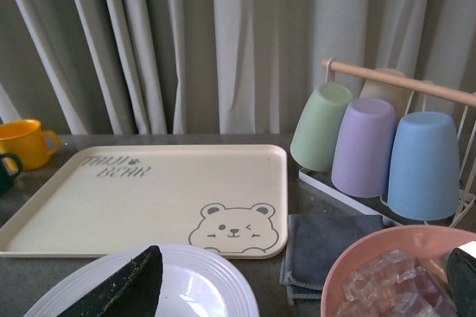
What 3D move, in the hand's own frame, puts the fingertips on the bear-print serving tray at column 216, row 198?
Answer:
Move 9.9 centimeters left, 21.2 centimeters down and 35.6 centimeters forward.
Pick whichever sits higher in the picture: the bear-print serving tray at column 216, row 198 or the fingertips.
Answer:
In the picture, the bear-print serving tray at column 216, row 198 appears higher than the fingertips.
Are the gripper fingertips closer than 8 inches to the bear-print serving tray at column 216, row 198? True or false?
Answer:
False.
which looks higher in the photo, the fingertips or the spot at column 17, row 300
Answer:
In the photo, the fingertips appear higher than the spot at column 17, row 300.
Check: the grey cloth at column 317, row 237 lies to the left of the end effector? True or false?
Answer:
False.
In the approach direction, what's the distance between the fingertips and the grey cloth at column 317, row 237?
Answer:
The grey cloth at column 317, row 237: 26.0 centimeters.
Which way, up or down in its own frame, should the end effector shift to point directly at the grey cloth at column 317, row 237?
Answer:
In the tool frame, pointing straight at the grey cloth at column 317, row 237 requires the gripper to move down.
